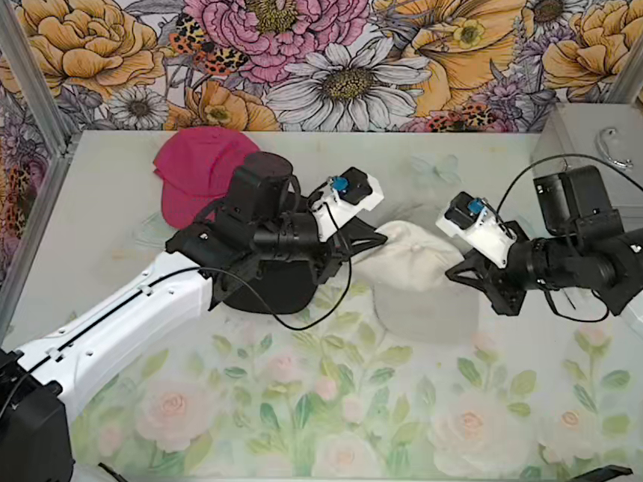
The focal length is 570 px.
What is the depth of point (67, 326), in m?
0.49
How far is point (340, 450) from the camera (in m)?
0.83
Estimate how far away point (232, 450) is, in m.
0.83
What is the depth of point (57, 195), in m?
1.15
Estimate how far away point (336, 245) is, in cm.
66.6
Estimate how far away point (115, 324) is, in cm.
49.6
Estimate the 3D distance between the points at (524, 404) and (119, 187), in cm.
84.2
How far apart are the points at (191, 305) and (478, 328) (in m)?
0.57
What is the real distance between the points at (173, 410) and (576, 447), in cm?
60.4
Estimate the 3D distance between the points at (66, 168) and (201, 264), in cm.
76.1
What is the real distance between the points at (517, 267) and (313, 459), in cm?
41.9
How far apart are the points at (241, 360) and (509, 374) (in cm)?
43.1
